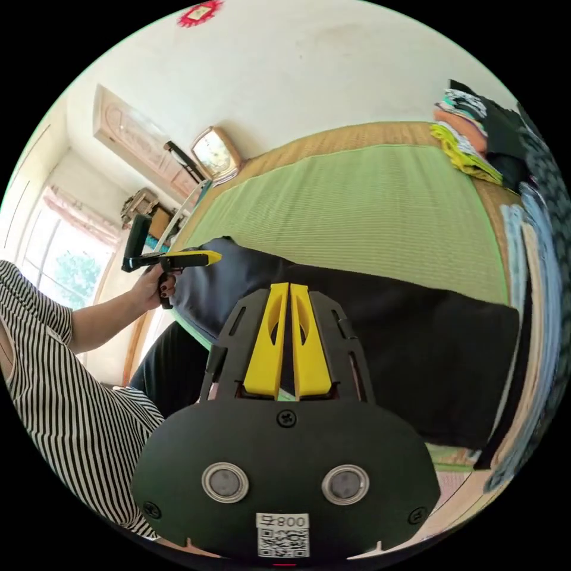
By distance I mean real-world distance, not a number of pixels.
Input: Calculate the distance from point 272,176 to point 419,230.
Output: 58.1 centimetres
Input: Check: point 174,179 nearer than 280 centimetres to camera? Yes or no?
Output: Yes
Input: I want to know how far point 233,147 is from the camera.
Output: 78.5 centimetres
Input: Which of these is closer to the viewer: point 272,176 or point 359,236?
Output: Point 359,236
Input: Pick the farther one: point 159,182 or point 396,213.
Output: Point 159,182
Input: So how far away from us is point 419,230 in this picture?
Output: 22.7 centimetres
